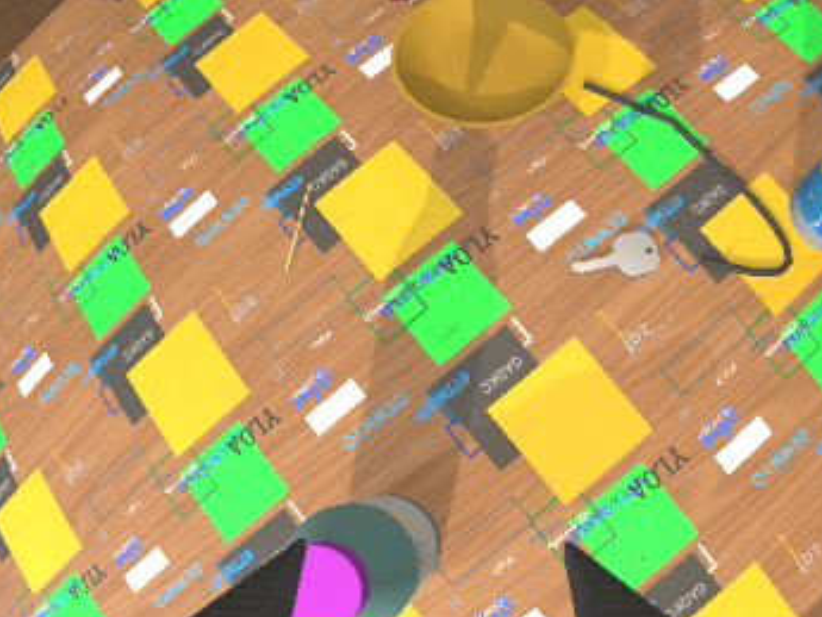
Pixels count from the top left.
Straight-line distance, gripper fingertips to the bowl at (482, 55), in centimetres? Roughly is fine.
29

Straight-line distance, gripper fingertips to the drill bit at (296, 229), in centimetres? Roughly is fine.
22

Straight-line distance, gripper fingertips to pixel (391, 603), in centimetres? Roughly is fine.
5

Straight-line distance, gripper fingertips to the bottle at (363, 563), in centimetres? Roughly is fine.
3

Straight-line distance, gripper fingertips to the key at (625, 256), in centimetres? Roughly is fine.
20

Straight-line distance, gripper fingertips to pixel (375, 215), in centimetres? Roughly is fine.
21

